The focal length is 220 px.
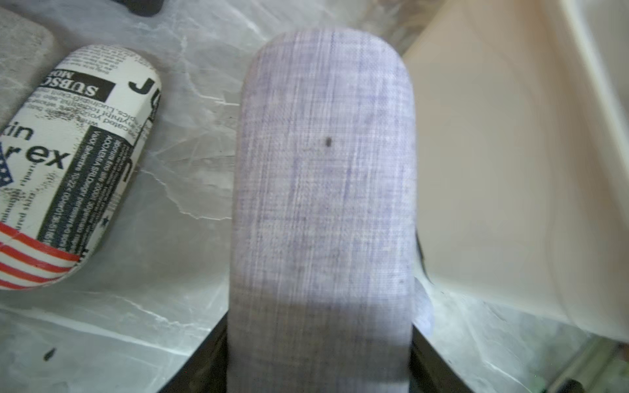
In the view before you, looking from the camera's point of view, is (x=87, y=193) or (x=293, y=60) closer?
(x=293, y=60)

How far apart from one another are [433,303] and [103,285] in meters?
0.323

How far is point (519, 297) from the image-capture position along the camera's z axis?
18.6 centimetres

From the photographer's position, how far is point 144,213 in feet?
0.564

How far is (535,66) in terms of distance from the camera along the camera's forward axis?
15.6 cm

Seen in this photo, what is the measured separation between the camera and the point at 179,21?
8.43 inches

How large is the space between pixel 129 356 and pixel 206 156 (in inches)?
5.83

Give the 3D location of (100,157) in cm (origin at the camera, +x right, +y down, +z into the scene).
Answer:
(-13.2, -2.1, 13.7)

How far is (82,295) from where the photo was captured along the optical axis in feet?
0.488

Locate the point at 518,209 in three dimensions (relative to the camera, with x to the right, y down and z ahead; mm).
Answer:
(164, 11, 175)

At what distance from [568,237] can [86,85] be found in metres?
0.334

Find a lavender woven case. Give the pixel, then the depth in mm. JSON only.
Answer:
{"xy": [323, 204], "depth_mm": 64}

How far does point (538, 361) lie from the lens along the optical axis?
0.327 meters

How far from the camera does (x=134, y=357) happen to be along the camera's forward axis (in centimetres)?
15.3

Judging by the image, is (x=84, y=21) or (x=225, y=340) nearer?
(x=225, y=340)

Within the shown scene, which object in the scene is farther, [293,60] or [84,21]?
[84,21]

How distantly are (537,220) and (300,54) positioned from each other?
20.6cm

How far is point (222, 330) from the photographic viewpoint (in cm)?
7.7
